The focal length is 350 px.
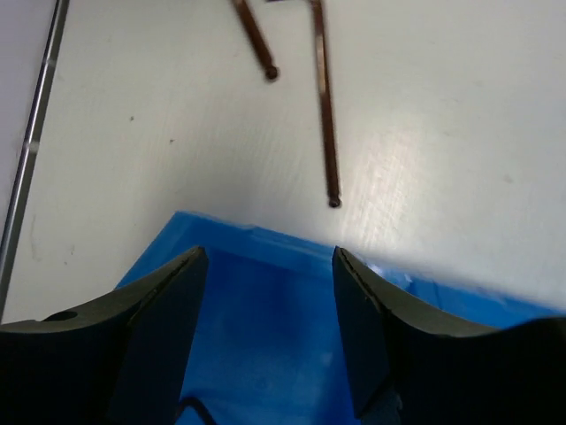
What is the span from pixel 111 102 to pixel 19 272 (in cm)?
15.0

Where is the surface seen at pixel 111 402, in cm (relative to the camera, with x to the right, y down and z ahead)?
(-3.6, 3.8, 7.1)

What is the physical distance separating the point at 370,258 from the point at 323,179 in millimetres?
66

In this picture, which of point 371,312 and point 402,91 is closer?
point 371,312

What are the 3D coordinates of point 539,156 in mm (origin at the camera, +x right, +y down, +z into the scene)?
(178, -43, 238)

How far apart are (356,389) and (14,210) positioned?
283 millimetres

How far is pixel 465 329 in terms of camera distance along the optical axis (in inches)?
2.55

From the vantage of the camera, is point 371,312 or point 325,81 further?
point 325,81

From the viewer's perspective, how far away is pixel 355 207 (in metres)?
0.25

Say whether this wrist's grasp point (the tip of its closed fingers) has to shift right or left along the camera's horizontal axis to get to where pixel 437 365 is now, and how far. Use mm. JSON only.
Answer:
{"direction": "right", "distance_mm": 30}

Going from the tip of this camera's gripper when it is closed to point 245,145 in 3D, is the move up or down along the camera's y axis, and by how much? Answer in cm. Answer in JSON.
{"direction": "up", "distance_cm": 6.9}

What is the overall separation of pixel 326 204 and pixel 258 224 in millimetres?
51

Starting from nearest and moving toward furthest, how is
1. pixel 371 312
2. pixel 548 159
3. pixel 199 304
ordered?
pixel 371 312 < pixel 199 304 < pixel 548 159

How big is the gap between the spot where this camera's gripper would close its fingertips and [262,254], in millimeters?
51

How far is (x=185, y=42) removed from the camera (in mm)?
251

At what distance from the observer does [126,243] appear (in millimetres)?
259

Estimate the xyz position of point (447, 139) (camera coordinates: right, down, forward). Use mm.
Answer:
(115, -55, 241)

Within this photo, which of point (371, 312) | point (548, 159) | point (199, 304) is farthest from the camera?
point (548, 159)

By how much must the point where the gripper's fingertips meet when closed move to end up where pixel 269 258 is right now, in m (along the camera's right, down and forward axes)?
(-0.002, 0.007, 0.050)

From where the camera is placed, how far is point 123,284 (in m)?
0.15

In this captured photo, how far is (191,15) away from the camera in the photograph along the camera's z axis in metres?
0.25

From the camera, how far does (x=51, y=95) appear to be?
25.9cm

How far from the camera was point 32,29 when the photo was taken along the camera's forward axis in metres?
0.26

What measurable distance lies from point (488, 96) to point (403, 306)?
21.9 cm

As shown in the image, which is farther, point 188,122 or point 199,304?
point 188,122

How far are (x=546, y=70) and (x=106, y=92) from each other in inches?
12.36

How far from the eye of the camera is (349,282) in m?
0.12
